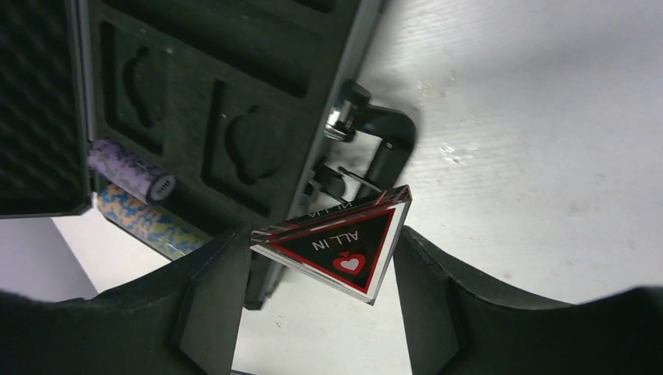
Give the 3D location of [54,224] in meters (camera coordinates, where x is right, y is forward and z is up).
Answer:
(-0.459, 0.560, -0.063)

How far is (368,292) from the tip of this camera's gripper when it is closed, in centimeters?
4.0

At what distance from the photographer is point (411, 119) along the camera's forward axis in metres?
0.24

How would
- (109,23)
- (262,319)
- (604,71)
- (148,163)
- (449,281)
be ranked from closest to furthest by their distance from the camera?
(449,281)
(604,71)
(109,23)
(148,163)
(262,319)

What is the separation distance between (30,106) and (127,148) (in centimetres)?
9.2

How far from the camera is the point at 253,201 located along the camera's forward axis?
0.907 ft

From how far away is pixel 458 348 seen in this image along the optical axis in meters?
0.07

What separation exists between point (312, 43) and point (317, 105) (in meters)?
0.04

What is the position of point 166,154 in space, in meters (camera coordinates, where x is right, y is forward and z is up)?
(-0.134, 0.279, 0.027)

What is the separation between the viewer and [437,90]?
230 mm

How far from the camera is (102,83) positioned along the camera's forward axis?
27.8 cm

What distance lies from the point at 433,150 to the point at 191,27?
0.619 feet

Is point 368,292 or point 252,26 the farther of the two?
point 252,26

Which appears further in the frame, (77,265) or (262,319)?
(77,265)

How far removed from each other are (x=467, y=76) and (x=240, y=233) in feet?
0.58

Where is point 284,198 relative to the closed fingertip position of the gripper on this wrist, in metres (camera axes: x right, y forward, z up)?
(-0.030, 0.104, 0.010)

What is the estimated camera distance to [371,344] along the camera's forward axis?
1.202 ft

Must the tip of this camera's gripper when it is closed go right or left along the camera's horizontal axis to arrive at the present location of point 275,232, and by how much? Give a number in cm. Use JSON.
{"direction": "left", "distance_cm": 1.9}

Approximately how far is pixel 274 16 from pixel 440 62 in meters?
0.11

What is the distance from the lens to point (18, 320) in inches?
1.55

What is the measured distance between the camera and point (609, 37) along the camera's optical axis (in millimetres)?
185

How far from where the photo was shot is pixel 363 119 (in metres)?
0.21

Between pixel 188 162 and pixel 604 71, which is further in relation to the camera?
pixel 188 162

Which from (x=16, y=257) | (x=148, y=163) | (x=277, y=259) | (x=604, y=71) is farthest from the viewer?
(x=16, y=257)

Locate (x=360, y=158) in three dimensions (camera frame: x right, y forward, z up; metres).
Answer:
(0.025, 0.272, 0.022)

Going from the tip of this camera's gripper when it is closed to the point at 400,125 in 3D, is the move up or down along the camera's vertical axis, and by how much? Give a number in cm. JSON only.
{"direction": "up", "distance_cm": 6.0}

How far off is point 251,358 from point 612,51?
503mm
